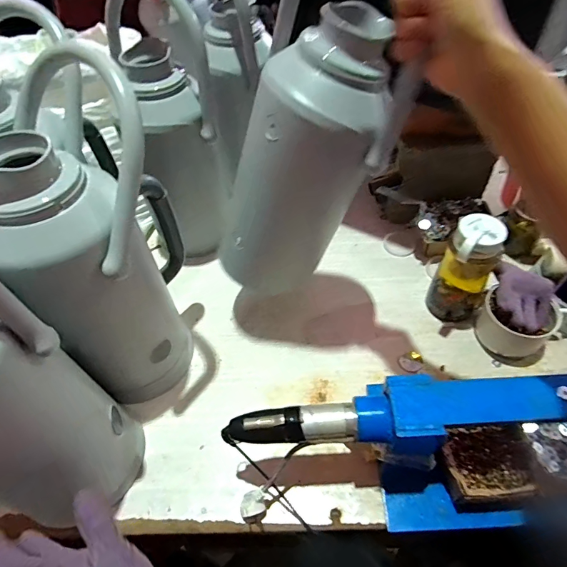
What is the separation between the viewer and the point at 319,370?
648 millimetres

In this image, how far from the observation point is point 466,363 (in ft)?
2.06

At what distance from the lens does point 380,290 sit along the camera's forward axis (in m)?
0.75

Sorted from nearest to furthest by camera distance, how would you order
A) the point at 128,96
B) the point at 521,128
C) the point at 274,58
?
the point at 521,128, the point at 128,96, the point at 274,58

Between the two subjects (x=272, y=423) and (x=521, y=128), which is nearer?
(x=521, y=128)

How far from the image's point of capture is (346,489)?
52.9cm

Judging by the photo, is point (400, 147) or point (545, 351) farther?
point (400, 147)

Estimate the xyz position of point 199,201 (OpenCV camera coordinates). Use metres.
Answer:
(-0.144, -0.140, 0.695)

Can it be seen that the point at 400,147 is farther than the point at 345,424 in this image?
Yes

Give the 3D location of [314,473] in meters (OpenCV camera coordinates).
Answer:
(0.044, 0.265, 0.542)

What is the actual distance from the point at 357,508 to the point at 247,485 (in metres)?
0.15

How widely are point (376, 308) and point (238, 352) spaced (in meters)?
0.26

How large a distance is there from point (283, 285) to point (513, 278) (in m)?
0.37

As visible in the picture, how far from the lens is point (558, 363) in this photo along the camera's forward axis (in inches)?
24.53

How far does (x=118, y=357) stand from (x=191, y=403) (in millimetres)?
132

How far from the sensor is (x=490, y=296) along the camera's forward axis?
64.0 centimetres

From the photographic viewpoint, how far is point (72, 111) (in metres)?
0.51

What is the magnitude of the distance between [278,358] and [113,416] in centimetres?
25.7

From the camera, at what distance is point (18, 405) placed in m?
0.40

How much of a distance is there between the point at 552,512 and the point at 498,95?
0.51 metres

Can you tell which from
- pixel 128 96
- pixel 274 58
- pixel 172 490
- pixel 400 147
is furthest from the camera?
pixel 400 147

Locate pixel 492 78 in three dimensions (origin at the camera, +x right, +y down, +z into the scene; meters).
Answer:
(0.166, -0.162, 0.311)

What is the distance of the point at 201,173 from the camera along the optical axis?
2.189 ft
